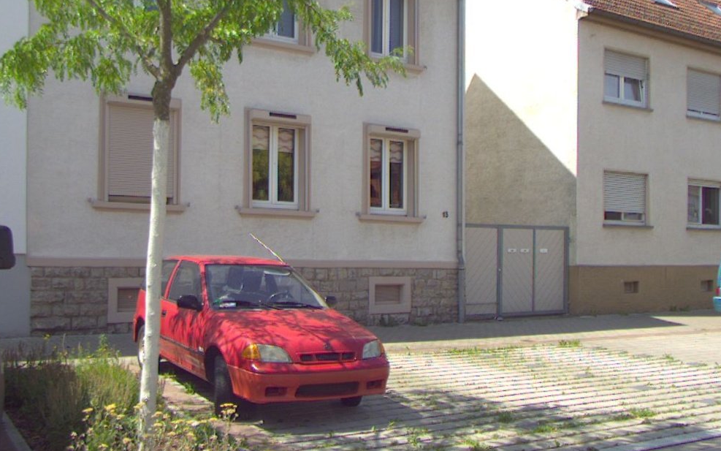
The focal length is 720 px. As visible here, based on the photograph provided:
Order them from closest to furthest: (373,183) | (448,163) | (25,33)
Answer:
(25,33) → (448,163) → (373,183)

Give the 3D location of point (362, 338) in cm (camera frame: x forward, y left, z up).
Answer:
(671, -1, -101)

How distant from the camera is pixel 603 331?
12.8 m

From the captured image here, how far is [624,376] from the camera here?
8.59m

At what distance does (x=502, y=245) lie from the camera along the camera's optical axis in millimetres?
16500

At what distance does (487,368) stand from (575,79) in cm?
1101

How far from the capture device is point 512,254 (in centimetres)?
1670

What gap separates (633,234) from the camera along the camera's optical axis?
1902 centimetres

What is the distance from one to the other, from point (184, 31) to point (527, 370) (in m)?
5.69

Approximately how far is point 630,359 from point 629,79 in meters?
11.5

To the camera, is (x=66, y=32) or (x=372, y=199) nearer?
(x=66, y=32)

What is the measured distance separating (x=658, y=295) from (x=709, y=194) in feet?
12.7

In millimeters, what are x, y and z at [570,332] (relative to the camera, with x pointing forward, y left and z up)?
(12410, -3458, -1719)

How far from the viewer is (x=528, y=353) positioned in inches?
390

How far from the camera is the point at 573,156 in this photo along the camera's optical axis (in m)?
17.6

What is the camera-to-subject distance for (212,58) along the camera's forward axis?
23.7ft

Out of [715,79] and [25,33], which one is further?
[715,79]

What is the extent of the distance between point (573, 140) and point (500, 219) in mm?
2882

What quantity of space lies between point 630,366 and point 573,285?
27.6ft

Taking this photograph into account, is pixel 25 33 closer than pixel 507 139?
Yes

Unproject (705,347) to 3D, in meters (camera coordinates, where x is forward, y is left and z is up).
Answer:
(11.44, -5.15, -1.78)

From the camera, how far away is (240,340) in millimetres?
5994

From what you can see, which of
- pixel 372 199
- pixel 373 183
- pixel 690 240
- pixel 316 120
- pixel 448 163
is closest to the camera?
pixel 316 120
